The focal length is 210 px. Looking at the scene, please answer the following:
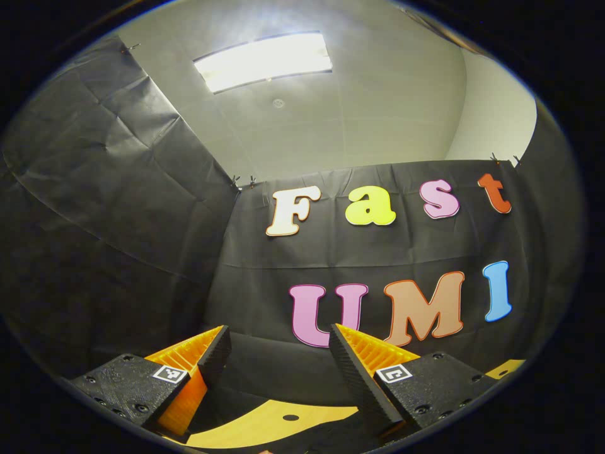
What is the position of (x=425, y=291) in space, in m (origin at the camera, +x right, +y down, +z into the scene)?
(0.491, 0.282, 0.642)

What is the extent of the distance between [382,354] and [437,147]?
2.288 m

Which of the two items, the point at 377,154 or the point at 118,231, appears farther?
the point at 377,154

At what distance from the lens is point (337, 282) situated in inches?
29.67

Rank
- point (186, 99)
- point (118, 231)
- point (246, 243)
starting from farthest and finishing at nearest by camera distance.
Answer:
1. point (186, 99)
2. point (246, 243)
3. point (118, 231)

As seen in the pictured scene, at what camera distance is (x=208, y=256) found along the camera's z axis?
86.7cm

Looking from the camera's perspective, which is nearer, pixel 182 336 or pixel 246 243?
pixel 182 336

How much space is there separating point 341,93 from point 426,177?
1.118 m

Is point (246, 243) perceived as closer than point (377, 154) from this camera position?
Yes

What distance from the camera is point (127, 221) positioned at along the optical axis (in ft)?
1.432

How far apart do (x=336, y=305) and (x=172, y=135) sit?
1.030 m

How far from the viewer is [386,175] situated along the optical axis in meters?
0.979

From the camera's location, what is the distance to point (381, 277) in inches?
28.36

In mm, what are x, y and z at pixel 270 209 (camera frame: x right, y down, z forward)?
(-173, -110, 1055)

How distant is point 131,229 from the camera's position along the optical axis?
45.0 centimetres

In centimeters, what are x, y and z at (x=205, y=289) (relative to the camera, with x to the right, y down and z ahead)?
(-44.1, 33.2, 80.4)

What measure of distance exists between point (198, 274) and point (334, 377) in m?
0.739

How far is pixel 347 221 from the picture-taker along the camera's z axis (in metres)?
0.905

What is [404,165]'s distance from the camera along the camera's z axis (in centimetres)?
97.1

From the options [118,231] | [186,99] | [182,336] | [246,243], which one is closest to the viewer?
[118,231]

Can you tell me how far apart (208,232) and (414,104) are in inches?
79.38

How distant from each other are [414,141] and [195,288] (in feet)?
7.246

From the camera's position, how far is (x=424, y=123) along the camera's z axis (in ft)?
4.618
